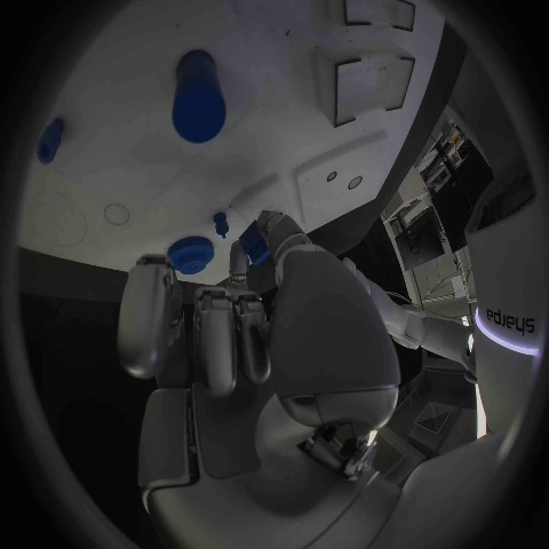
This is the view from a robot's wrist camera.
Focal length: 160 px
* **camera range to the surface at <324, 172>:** 142 mm
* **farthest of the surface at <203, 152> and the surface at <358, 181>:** The surface at <358, 181>
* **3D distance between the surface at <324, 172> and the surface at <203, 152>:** 117 mm
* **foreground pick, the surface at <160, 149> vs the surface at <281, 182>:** The surface at <160, 149>
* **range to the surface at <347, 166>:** 142 mm
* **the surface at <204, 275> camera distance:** 271 mm
